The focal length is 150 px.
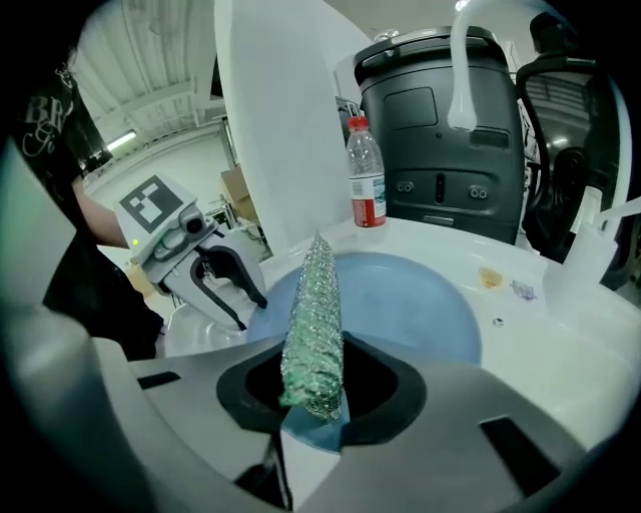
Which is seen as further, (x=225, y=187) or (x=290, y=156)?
(x=225, y=187)

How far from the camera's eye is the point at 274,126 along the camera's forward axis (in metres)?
0.249

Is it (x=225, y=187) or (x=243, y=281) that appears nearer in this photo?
(x=243, y=281)

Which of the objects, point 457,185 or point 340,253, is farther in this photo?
point 457,185

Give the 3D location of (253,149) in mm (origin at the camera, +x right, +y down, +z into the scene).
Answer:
(-140, -218, 252)

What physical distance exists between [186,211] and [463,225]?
2.113 feet

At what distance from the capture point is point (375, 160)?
0.218 meters

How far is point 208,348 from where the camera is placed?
156 millimetres

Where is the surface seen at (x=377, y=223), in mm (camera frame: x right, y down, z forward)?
(102, -63, 273)

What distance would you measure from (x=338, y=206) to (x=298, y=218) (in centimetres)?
12.8

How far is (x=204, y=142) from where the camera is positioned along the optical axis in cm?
195.1

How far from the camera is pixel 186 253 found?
132 mm

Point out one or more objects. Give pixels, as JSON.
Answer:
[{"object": "dark grey bin", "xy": [441, 131]}, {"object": "scrubber", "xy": [312, 312]}]

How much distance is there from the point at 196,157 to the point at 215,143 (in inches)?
17.27

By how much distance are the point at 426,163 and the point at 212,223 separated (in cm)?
55.5

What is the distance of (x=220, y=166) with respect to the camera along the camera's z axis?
7.527 feet

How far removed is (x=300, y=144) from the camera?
11.65 inches

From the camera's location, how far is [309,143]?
307 millimetres
